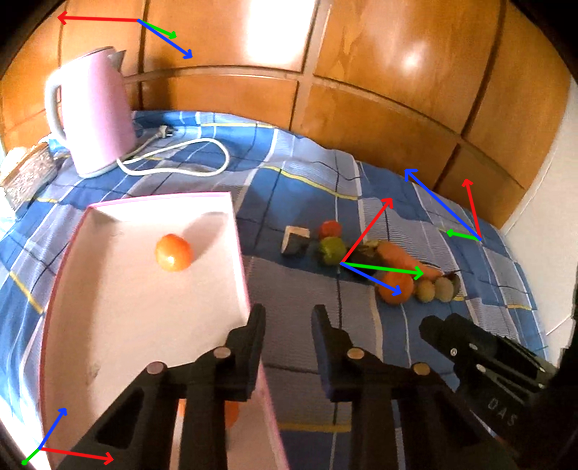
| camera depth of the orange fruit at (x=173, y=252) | 173 mm |
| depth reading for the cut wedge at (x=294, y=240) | 222 mm |
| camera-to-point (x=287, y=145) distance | 391 mm |
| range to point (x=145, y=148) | 343 mm |
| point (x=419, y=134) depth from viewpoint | 376 mm |
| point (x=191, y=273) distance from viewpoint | 194 mm |
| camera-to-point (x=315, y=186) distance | 328 mm |
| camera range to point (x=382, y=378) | 62 mm |
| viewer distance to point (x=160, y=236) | 213 mm |
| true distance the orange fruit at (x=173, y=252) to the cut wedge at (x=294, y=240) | 116 mm |
